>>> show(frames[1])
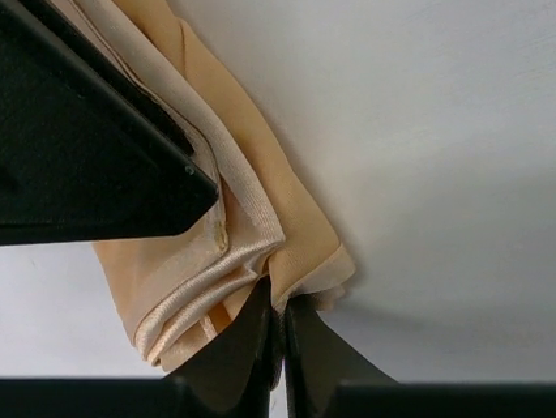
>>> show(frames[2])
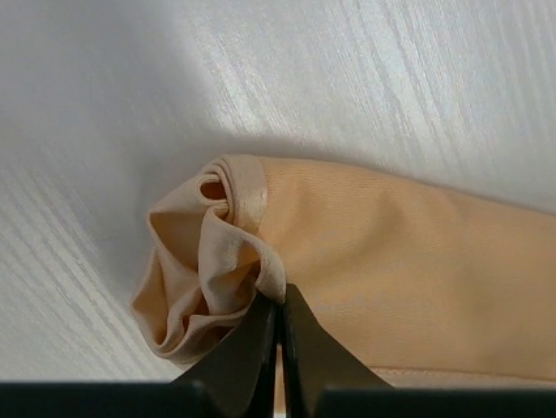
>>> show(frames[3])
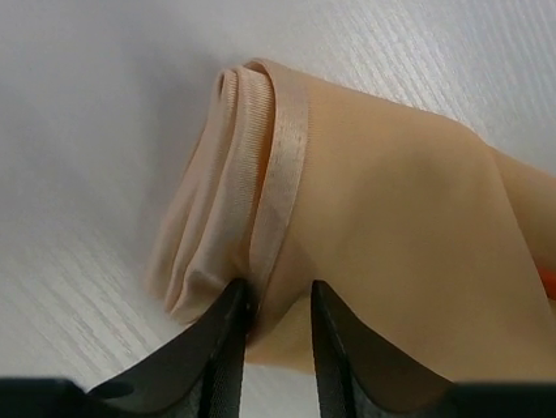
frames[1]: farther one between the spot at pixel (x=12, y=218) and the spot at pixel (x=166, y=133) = spot at pixel (x=166, y=133)
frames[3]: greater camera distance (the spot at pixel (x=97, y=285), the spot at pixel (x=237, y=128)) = spot at pixel (x=97, y=285)
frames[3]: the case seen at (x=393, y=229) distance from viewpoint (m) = 0.155
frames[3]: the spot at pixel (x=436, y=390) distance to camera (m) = 0.073
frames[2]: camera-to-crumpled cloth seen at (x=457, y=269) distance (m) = 0.162
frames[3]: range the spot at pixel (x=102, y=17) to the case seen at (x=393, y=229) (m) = 0.102
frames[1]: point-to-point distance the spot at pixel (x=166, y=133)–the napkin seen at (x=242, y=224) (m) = 0.031
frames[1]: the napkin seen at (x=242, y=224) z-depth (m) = 0.139
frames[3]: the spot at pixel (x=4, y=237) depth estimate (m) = 0.150
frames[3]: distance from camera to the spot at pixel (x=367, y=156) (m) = 0.148
